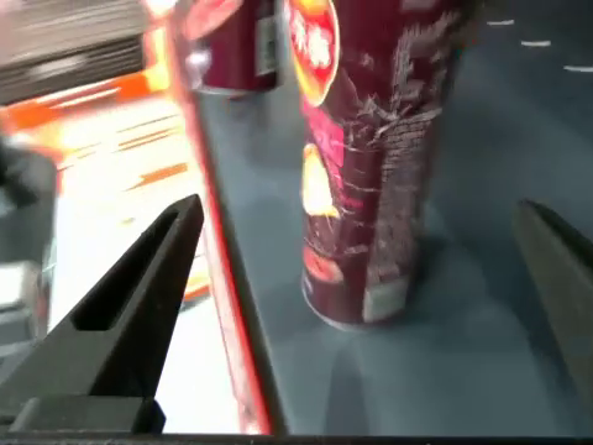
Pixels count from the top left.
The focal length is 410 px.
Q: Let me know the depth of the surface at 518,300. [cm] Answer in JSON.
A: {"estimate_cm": 24.0}
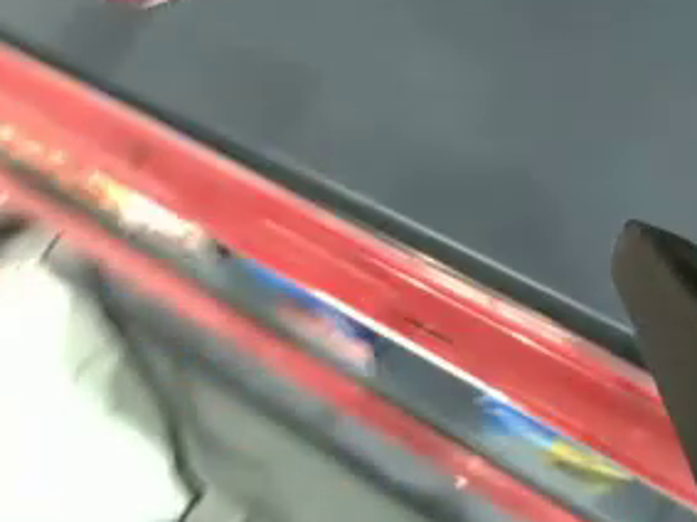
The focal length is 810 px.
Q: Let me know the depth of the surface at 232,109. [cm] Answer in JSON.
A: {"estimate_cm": 30.0}
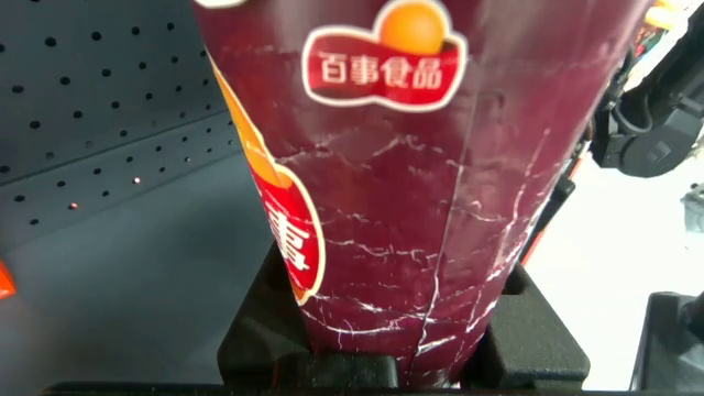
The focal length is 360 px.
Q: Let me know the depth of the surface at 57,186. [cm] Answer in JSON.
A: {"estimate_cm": 26.9}
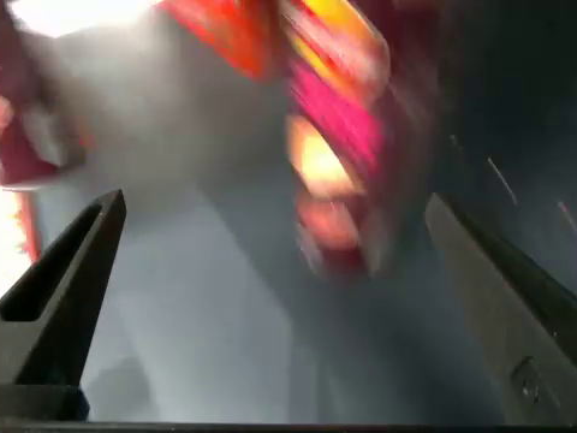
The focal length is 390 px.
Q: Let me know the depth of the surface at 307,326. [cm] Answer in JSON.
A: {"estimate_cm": 26.9}
